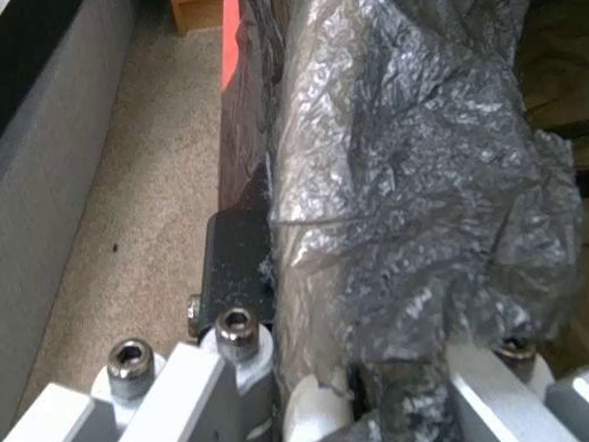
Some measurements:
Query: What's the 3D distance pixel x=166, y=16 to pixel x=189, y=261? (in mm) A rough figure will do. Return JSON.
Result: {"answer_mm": 467}
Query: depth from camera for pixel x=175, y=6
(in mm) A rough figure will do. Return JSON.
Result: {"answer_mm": 951}
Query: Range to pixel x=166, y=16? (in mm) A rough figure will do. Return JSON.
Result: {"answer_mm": 1027}
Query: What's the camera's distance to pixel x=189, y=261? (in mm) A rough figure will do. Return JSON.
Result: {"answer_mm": 717}
